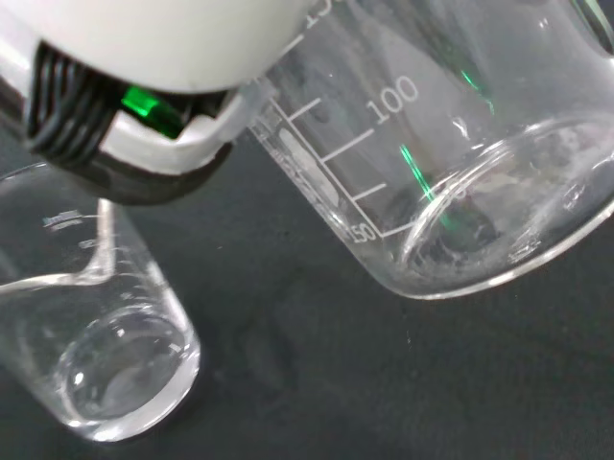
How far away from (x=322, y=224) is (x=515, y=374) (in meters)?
0.128

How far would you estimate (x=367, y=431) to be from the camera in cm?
22.9

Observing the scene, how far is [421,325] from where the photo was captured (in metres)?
0.258

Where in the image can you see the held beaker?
(460, 163)

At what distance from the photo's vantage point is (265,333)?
0.896 ft

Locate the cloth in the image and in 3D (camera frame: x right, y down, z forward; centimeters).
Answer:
(317, 364), at (0.3, 5.8, 25.5)

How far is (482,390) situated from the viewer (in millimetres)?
230

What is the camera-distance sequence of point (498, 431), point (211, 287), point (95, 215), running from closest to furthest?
1. point (498, 431)
2. point (211, 287)
3. point (95, 215)

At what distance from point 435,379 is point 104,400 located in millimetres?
145

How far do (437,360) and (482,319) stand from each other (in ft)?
0.091

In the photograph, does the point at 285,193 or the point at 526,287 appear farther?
the point at 285,193

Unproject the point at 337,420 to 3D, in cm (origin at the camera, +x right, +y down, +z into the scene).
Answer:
(1.1, 7.6, 23.5)

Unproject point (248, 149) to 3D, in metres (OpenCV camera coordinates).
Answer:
(-0.040, -0.053, 0.383)

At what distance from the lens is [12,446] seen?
258 millimetres

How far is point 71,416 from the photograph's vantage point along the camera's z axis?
0.853 feet

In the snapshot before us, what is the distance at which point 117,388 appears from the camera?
0.266 m

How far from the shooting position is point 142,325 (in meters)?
0.289

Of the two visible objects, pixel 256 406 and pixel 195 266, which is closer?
pixel 256 406

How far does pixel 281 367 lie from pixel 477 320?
87 mm
